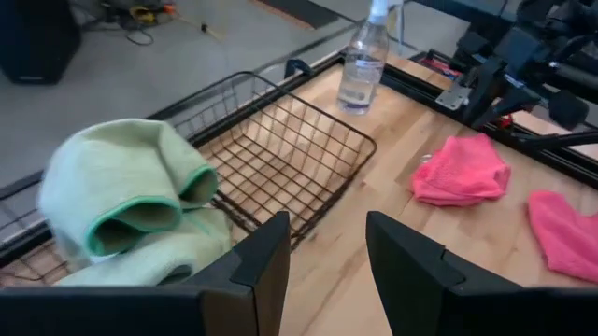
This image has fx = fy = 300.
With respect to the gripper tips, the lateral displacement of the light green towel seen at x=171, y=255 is 4.7 inches left.
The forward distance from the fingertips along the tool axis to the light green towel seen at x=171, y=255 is 4.5 inches.
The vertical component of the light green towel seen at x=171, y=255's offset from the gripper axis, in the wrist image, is 3.8 inches down.
